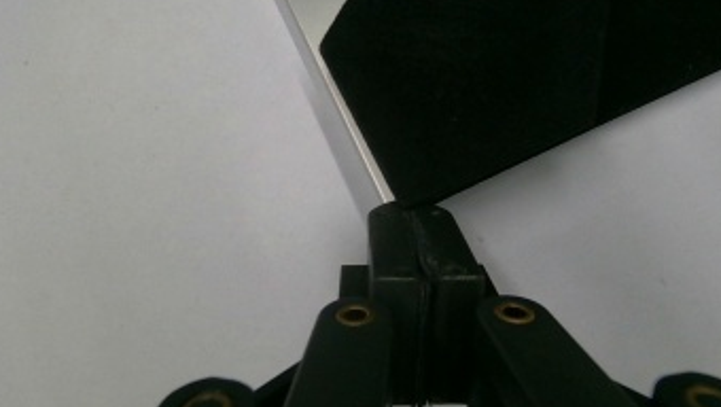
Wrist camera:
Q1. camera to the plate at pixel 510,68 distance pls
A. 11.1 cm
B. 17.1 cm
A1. A

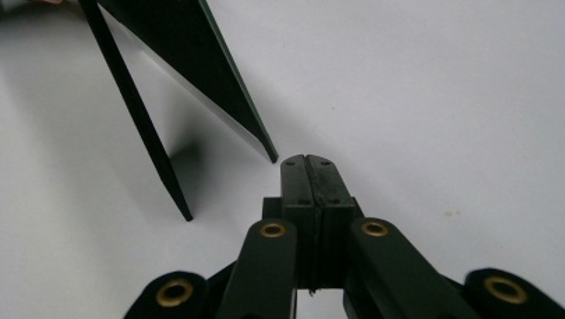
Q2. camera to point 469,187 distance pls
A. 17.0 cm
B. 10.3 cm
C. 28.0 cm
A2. A

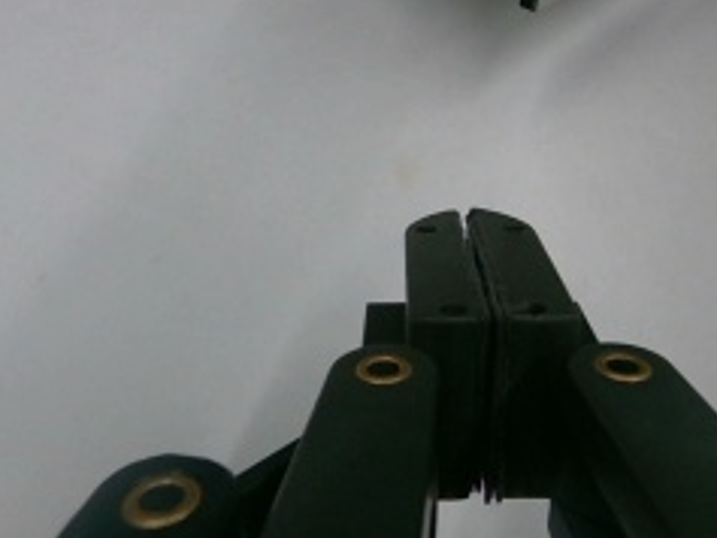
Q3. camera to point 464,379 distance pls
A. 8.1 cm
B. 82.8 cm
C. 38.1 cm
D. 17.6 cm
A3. A

